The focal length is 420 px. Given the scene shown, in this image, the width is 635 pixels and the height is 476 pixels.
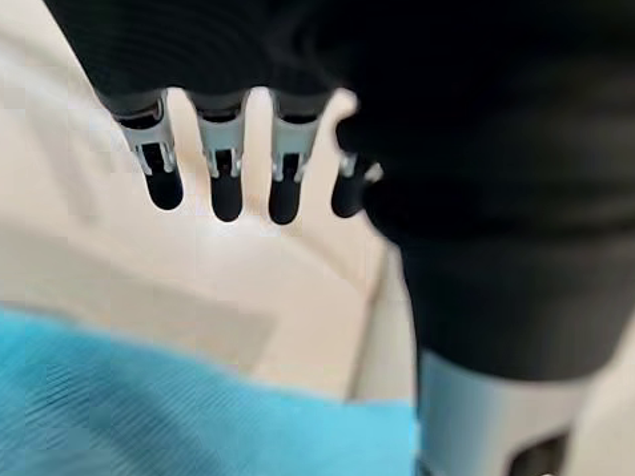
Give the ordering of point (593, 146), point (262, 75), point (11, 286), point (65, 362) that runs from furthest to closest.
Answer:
point (11, 286), point (65, 362), point (262, 75), point (593, 146)

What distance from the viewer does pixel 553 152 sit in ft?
0.174

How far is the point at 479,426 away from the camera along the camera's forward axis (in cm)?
6.8

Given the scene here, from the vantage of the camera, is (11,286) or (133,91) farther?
(11,286)

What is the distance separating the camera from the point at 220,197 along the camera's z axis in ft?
0.622

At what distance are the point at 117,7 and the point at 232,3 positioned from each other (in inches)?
0.81

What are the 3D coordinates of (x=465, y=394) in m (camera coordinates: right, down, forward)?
(0.024, 0.025, 0.067)

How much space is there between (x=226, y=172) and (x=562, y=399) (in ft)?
0.488

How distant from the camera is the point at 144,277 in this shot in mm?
264

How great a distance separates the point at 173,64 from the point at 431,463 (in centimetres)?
9.3

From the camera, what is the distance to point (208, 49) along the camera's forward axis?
8.0cm

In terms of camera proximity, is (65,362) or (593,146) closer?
(593,146)

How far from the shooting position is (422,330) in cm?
7.2

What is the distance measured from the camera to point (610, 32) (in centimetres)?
4.8

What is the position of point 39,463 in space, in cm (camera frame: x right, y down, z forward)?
(-8.0, 6.5, 11.0)

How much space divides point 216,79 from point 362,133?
4.1cm

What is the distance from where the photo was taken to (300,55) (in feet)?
0.232

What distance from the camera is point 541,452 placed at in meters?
0.069

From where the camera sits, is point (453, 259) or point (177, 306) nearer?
point (453, 259)

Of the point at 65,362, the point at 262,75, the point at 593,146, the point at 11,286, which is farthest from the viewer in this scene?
the point at 11,286

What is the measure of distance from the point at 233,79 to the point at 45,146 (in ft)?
0.630

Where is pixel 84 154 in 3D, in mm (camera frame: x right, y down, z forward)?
(-136, -48, 241)
